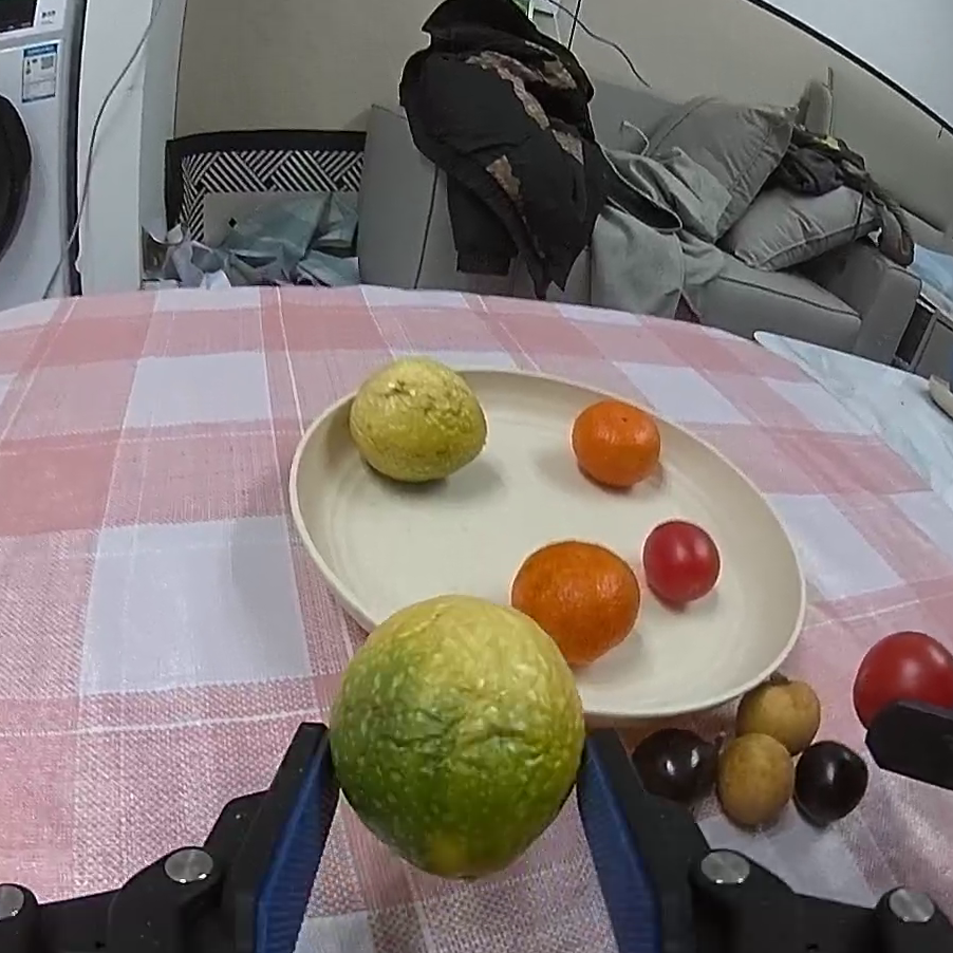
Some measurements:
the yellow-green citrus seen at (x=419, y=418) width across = 4.9 centimeters
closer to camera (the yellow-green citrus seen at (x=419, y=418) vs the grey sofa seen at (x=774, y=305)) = The yellow-green citrus
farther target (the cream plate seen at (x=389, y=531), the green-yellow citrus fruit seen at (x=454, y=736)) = The cream plate
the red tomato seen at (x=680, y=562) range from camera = 22.1 centimeters
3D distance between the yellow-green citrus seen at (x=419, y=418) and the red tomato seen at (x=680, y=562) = 10.7 centimeters
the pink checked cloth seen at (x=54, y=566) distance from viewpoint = 19.9 centimeters
